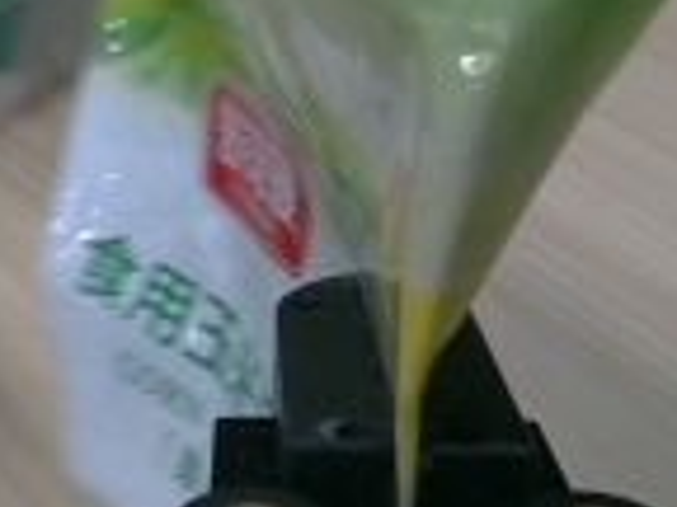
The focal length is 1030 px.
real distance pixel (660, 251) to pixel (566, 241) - 2.6 cm
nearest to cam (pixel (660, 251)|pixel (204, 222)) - pixel (204, 222)
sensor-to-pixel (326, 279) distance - 11.6 cm
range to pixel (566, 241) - 31.1 cm
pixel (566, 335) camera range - 28.7 cm
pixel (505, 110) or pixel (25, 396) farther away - pixel (25, 396)
